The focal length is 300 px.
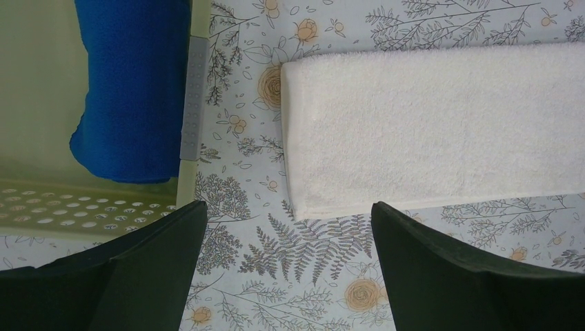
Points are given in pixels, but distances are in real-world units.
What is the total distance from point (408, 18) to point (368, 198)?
0.176 m

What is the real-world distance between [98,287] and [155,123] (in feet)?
0.563

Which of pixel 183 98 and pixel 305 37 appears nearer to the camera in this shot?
pixel 183 98

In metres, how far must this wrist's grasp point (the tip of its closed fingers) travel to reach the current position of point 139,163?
0.131

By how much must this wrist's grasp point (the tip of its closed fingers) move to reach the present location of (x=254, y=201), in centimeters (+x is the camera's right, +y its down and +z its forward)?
(-3.6, 1.3, 14.4)

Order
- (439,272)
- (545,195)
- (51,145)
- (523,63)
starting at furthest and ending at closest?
(545,195) → (523,63) → (51,145) → (439,272)

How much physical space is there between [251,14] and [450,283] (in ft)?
0.853

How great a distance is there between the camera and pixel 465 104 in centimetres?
29.2

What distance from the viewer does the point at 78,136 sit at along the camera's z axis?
0.762 feet

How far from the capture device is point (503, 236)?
1.073ft

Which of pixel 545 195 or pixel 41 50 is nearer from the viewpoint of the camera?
pixel 41 50

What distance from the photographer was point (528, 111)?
0.300 meters

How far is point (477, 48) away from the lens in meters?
0.284

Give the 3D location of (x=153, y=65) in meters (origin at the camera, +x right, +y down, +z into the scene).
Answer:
(-0.100, -0.074, 0.211)

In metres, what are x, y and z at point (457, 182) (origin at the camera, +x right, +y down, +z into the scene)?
(0.170, 0.015, 0.307)

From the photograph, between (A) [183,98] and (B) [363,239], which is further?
(B) [363,239]

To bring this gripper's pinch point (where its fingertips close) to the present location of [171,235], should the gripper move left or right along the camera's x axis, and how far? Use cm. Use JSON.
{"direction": "left", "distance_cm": 4.1}

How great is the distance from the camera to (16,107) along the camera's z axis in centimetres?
25.5

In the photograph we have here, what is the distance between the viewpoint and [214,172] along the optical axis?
28.4 cm

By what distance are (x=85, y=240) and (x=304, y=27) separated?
24.2cm

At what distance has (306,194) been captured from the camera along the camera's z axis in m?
0.296

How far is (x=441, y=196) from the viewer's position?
1.003ft

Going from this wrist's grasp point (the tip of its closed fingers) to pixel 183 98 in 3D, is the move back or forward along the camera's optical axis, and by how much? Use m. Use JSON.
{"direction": "forward", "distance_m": 0.084}

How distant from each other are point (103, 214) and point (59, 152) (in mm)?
86

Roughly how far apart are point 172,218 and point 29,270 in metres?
0.051

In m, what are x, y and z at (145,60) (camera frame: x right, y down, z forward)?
(-0.104, -0.076, 0.207)

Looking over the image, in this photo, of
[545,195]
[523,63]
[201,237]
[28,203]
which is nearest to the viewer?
[201,237]
